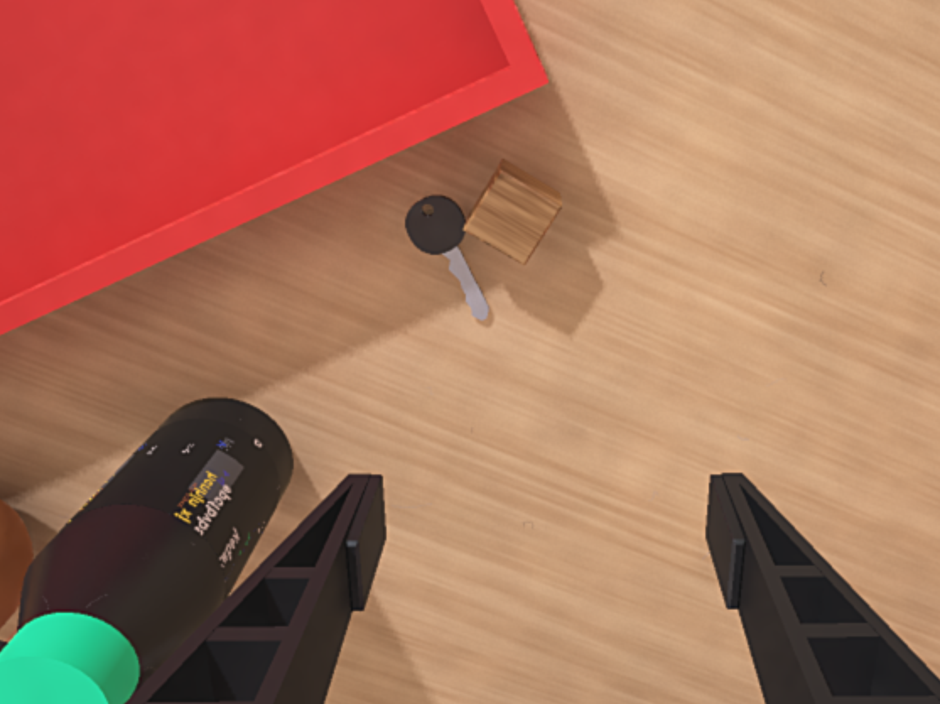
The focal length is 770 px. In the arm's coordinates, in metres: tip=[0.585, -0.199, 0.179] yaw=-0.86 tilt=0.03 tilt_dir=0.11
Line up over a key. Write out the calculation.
Key: pixel (446, 242)
Going straight down, the gripper lands at: (542, 275)
Offset right in the picture ~ -0.031 m
Offset up in the picture ~ 0.013 m
Picture right, in the arm's axes = (cos(yaw), sin(yaw)) = (cos(-0.86), sin(-0.86)) = (0.652, -0.758)
Picture up, in the arm's axes = (-sin(yaw), cos(yaw)) = (0.758, 0.652)
Move = offset right * picture right + offset up * picture up = -0.031 * (0.652, -0.758) + 0.013 * (0.758, 0.652) = (-0.010, 0.032) m
Target = tip + move = (0.585, -0.199) + (-0.010, 0.032) = (0.575, -0.167) m
Distance to move = sqrt((-0.010)**2 + 0.032**2) = 0.034 m
Already lined up (within 0.02 m)? 0.034 >= 0.02, so no
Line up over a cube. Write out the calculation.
Cube: pixel (513, 211)
Going straight down, the gripper lands at: (542, 275)
Offset right in the picture ~ -0.008 m
Offset up in the picture ~ 0.027 m
Picture right, in the arm's axes = (cos(yaw), sin(yaw)) = (cos(-0.86), sin(-0.86)) = (0.652, -0.758)
Picture up, in the arm's axes = (-sin(yaw), cos(yaw)) = (0.758, 0.652)
Move = offset right * picture right + offset up * picture up = -0.008 * (0.652, -0.758) + 0.027 * (0.758, 0.652) = (0.015, 0.024) m
Target = tip + move = (0.585, -0.199) + (0.015, 0.024) = (0.600, -0.175) m
Distance to move = sqrt(0.015**2 + 0.024**2) = 0.028 m
Already lined up (within 0.02 m)? 0.028 >= 0.02, so no
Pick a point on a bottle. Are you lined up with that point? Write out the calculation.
Bottle: pixel (144, 559)
Going straight down, the gripper lands at: (542, 275)
Offset right in the picture ~ -0.100 m
Offset up in the picture ~ -0.050 m
Picture right, in the arm's axes = (cos(yaw), sin(yaw)) = (cos(-0.86), sin(-0.86)) = (0.652, -0.758)
Picture up, in the arm's axes = (-sin(yaw), cos(yaw)) = (0.758, 0.652)
Move = offset right * picture right + offset up * picture up = -0.100 * (0.652, -0.758) + (-0.050) * (0.758, 0.652) = (-0.103, 0.043) m
Target = tip + move = (0.585, -0.199) + (-0.103, 0.043) = (0.482, -0.156) m
Distance to move = sqrt((-0.103)**2 + 0.043**2) = 0.112 m
Lined up (within 0.02 m)? 0.112 >= 0.02, so no
